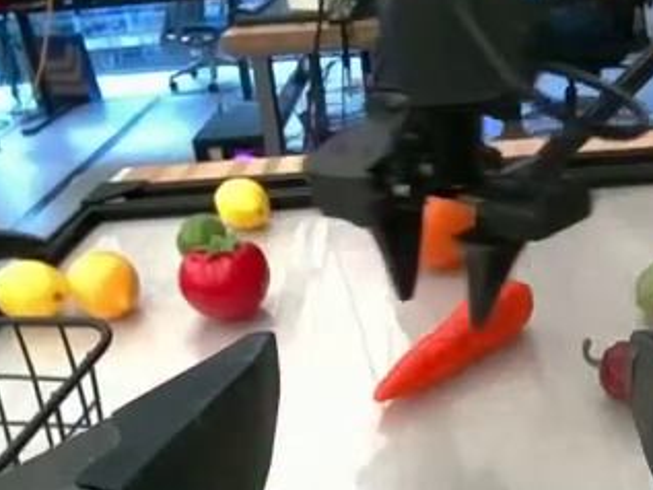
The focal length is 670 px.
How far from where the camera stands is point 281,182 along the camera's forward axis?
79.9cm

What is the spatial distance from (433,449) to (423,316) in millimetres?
148

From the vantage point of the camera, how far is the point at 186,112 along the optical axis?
416.9 cm

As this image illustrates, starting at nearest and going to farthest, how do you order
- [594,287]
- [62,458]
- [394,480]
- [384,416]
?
[62,458], [394,480], [384,416], [594,287]

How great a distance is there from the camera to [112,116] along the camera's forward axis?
424.9cm

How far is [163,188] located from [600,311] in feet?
1.729

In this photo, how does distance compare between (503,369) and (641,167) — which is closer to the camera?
(503,369)

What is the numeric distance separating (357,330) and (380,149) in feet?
0.746

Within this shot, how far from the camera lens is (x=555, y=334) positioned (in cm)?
48.5

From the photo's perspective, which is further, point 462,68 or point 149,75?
point 149,75

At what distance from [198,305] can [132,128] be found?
3.667m

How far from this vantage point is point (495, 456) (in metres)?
0.387

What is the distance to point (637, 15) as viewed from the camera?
2292 millimetres

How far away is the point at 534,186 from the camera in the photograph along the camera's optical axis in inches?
12.61

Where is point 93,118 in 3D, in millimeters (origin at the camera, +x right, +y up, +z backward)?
(-1413, 778, -4248)

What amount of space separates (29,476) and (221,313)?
47.9 centimetres

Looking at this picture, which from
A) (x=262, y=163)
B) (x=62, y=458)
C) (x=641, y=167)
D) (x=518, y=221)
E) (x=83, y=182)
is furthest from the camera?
(x=83, y=182)

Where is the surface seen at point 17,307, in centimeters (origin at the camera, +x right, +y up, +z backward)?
(-25.4, -5.2, -57.8)

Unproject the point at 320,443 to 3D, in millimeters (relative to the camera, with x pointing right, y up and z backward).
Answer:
(-3, -124, -417)

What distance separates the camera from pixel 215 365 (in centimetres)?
9.3

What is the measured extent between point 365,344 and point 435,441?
11.7cm

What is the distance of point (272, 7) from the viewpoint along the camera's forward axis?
2266mm
